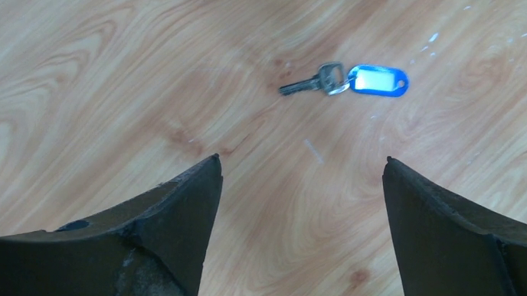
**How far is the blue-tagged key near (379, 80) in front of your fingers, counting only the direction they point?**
109 millimetres in the pointing direction.

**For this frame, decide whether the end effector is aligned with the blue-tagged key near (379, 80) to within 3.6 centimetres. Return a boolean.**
false

